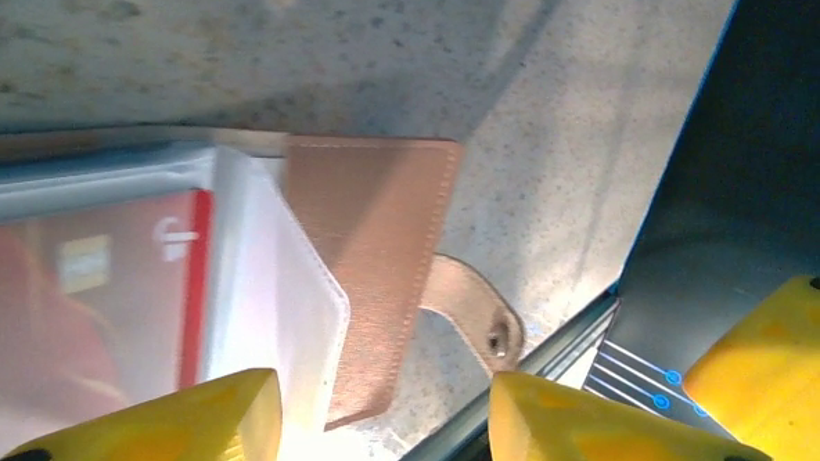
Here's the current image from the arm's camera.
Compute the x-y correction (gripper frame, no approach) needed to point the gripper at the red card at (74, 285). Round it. Left by 2 in and up by 1 in
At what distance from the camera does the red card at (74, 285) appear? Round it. 4 in
